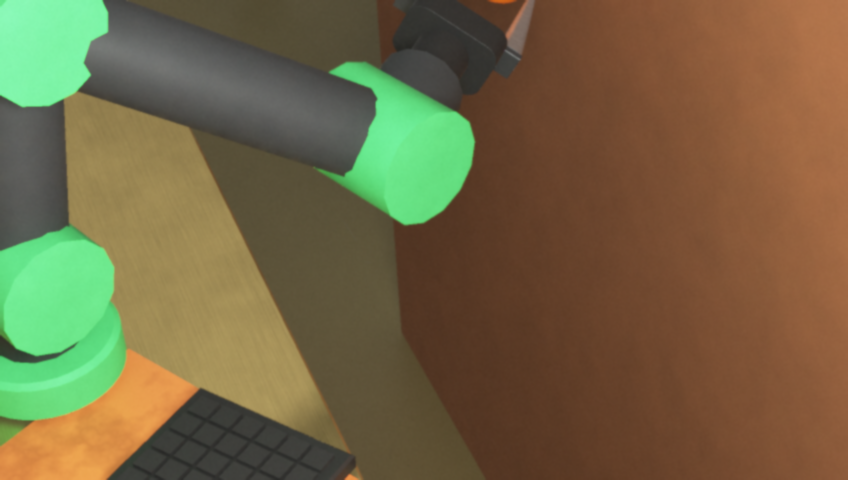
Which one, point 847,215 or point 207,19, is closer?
point 847,215

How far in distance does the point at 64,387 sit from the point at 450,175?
0.998 feet

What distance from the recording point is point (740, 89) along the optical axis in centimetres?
116.3

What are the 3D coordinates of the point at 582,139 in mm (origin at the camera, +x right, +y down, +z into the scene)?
(144, -91, 1480)

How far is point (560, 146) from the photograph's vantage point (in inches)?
60.55

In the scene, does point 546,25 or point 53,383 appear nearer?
point 53,383

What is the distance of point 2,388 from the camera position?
3.635ft

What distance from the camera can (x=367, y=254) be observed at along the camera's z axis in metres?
2.498

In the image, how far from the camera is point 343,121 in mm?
1103

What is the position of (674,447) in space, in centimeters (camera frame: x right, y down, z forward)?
(22.6, 18.7, 146.7)

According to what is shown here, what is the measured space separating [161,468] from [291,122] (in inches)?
9.57

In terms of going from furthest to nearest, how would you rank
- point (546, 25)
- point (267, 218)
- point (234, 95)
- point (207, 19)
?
point (207, 19) → point (267, 218) → point (546, 25) → point (234, 95)

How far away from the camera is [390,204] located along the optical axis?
111.8 cm

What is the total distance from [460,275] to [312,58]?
105.5cm

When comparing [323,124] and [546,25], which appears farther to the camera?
[546,25]

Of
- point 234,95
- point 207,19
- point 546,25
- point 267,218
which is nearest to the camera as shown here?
point 234,95

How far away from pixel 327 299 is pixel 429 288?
0.320 m

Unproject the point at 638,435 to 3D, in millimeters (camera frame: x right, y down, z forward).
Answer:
(204, 186, 1547)

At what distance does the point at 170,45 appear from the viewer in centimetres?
103.5

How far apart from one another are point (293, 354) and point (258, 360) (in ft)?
0.083

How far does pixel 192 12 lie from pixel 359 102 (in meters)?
2.038

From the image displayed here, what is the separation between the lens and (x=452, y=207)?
193.7 cm

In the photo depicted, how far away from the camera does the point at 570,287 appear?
1.617 m
